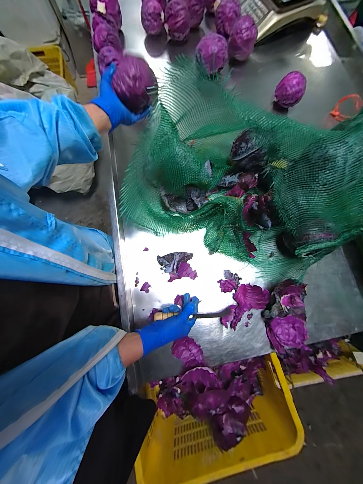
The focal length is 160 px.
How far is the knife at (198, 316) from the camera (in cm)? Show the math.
Edges: (153, 316), (231, 312)
Real span across the line of sight ≈ 20.2 cm
Span in pixels = sqrt((231 - 153)^2 + (316 - 312)^2) = 78 px
Distance = focal length * real span / span in pixels = 160 * 20.2 / 78 = 41.4 cm
